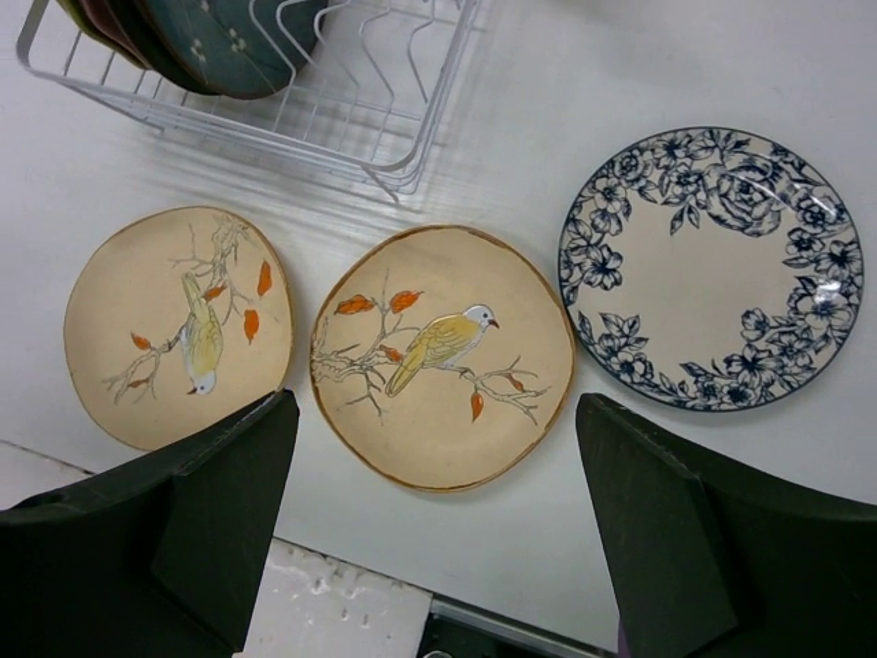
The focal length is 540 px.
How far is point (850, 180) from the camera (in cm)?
41.2
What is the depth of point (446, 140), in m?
0.454
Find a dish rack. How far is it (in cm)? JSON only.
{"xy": [358, 115], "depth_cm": 46.6}
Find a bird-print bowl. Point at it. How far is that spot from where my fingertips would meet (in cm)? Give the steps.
Where the fingertips would meet: pixel (434, 402), depth ≈ 14.9 cm
Bird-print bowl: pixel (443, 346), depth ≈ 42.4 cm
Ahead = object depth - fingertip depth = 42.4 - 14.9 = 27.5 cm
Right of the fingertips ≈ 0.7 cm
Down from the fingertips ≈ -0.5 cm
Distance = √(ahead² + right² + down²) = √(27.5² + 0.7² + (-0.5)²) = 27.5 cm
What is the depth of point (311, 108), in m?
0.471
